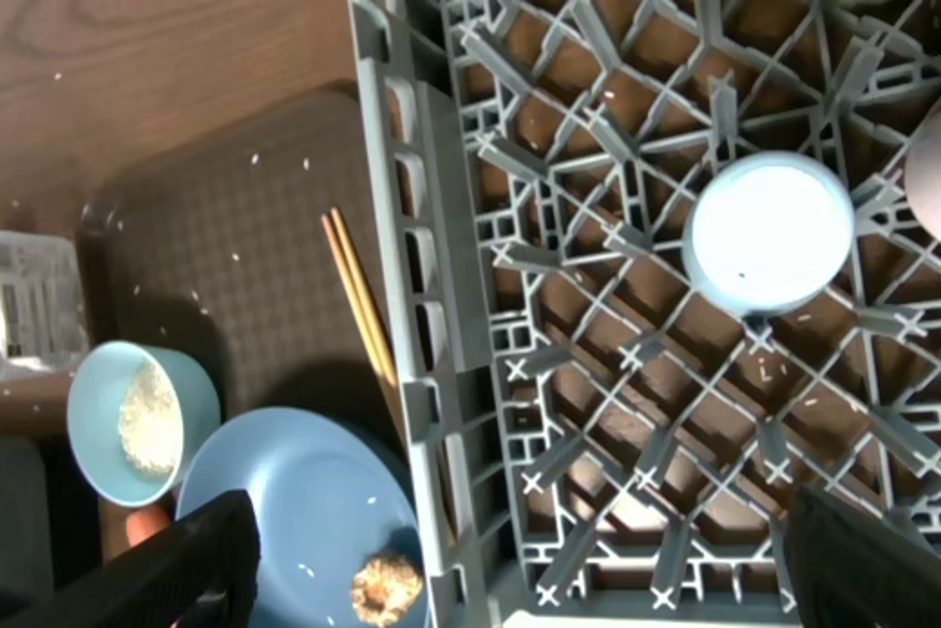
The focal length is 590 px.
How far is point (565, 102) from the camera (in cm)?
34.7
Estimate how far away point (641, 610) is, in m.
0.330
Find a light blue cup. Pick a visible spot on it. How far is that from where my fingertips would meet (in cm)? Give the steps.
Where the fingertips would meet: pixel (525, 538), depth ≈ 9.5 cm
Light blue cup: pixel (127, 487), depth ≈ 44.2 cm
Forward = object depth − fingertip depth = 44.2 − 9.5 = 34.7 cm
Right of the fingertips ≈ -30.3 cm
Down from the fingertips ≈ 9.1 cm
Distance = √(forward² + right² + down²) = √(34.7² + (-30.3)² + 9.1²) = 47.0 cm
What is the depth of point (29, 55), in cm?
51.3
